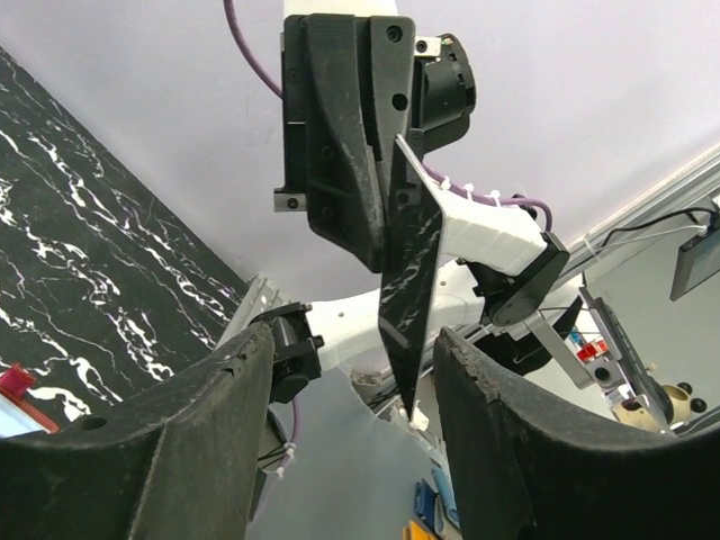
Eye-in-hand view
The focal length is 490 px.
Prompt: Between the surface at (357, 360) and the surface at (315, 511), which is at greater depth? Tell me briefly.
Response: Farther: the surface at (357, 360)

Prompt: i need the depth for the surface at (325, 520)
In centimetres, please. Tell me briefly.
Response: About 58.6 centimeters from the camera.

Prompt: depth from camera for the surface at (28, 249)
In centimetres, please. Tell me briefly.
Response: About 48.8 centimeters.

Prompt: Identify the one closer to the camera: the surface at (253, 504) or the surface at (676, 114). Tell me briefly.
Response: The surface at (253, 504), it seems.

